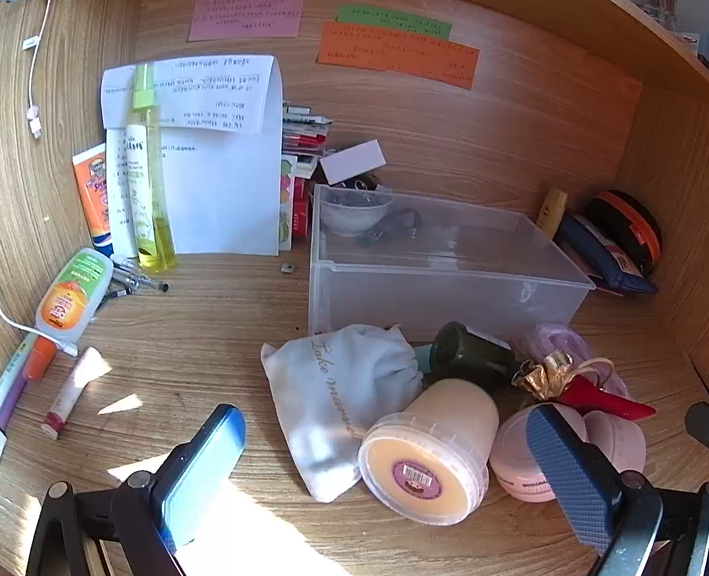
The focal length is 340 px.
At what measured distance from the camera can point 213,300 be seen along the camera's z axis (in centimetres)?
29.9

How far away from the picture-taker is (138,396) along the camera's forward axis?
20.1 centimetres

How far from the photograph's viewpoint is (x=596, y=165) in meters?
0.45

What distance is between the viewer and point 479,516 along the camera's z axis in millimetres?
158

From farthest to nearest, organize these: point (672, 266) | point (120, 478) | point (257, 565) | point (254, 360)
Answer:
point (672, 266) > point (254, 360) > point (120, 478) > point (257, 565)

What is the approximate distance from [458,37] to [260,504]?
0.53m

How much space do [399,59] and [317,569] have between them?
509 millimetres

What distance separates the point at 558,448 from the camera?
0.243 feet

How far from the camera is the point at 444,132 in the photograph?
43.0 cm

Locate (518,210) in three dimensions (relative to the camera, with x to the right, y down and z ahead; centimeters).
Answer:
(26.8, -13.3, 50.4)

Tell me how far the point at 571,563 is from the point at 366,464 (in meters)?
0.15

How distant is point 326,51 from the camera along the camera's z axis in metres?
0.36

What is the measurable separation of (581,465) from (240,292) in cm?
30.4

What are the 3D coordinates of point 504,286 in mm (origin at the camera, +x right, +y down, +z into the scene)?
(119, -3, 252)

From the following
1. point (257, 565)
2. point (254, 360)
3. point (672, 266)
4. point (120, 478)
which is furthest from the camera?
point (672, 266)

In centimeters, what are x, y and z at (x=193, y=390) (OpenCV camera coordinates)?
(-11.7, 7.1, 21.5)

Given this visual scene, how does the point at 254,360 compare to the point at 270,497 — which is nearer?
the point at 270,497

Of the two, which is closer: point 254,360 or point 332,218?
point 254,360

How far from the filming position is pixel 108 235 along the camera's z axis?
12.43 inches

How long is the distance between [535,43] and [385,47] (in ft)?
0.72

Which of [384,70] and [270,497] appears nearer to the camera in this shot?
[270,497]

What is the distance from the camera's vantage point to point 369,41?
350mm

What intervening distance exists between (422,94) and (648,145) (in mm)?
392
